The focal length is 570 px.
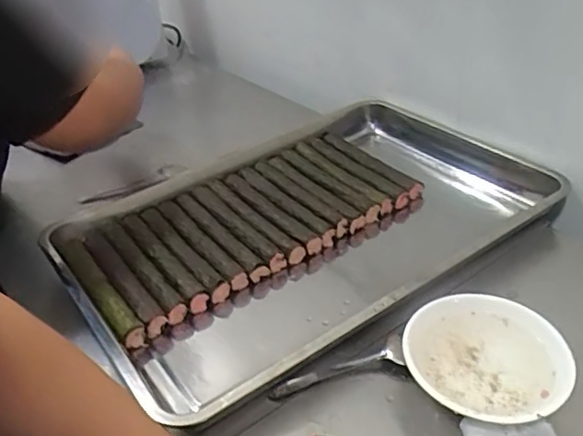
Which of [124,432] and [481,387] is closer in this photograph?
[124,432]

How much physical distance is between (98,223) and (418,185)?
0.43 meters

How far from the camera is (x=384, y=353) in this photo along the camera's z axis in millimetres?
550

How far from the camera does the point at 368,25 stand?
1.02m

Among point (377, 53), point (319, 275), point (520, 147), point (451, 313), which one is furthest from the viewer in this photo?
point (319, 275)

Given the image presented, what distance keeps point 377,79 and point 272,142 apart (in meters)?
0.27

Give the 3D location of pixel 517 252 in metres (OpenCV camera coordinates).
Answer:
(0.284, 0.043, 0.713)

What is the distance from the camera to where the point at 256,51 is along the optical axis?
4.317ft

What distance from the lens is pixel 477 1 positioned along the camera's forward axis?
0.76 metres

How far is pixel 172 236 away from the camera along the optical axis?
730 millimetres

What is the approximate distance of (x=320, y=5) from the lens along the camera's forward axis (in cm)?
111.2

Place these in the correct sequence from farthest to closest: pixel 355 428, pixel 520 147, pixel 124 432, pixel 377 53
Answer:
pixel 377 53
pixel 520 147
pixel 355 428
pixel 124 432

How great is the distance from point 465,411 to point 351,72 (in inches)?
31.31

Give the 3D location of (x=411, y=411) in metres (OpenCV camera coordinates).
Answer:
(0.108, 0.174, 0.510)

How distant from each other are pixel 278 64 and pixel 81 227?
26.67 inches

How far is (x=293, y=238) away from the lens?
0.70 m

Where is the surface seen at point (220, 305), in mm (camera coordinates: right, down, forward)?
(-82, 101, 656)

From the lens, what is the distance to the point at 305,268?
70.9 cm

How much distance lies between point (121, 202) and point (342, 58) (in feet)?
1.82

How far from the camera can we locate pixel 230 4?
132.8 cm

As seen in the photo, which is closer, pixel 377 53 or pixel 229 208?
pixel 229 208

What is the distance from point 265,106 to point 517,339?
2.368 ft

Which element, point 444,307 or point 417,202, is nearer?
point 444,307
